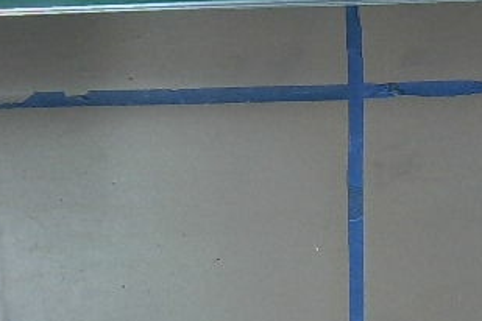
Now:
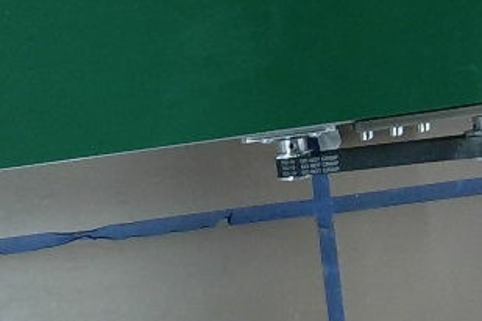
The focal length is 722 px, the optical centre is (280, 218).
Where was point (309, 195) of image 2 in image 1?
out of view
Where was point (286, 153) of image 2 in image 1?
out of view
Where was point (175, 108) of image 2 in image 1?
out of view
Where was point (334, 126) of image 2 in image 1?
out of view
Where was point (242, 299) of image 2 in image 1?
out of view
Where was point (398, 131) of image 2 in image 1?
out of view
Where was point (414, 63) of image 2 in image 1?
out of view
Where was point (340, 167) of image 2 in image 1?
out of view
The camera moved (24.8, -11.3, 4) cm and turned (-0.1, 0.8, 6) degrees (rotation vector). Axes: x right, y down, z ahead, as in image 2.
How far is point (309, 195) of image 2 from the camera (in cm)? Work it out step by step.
Same point in image 1: out of view, so can't triangulate
Depth ≈ 43.3 cm
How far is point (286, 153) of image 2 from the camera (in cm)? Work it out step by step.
Same point in image 1: out of view, so can't triangulate
Depth ≈ 39.2 cm
